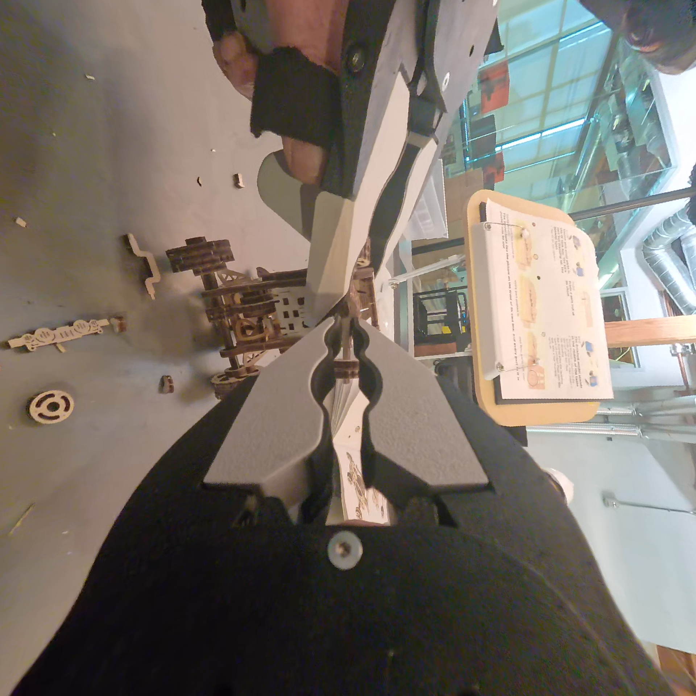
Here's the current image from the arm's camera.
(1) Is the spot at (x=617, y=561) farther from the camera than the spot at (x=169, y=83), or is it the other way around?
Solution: The spot at (x=617, y=561) is deeper.
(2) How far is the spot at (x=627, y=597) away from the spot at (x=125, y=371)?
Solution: Approximately 5.28 m.
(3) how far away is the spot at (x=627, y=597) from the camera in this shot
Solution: 3.27 m from the camera.
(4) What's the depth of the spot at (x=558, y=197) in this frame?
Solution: Around 4.93 m.
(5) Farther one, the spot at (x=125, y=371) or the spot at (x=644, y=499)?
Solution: The spot at (x=644, y=499), it's more distant.
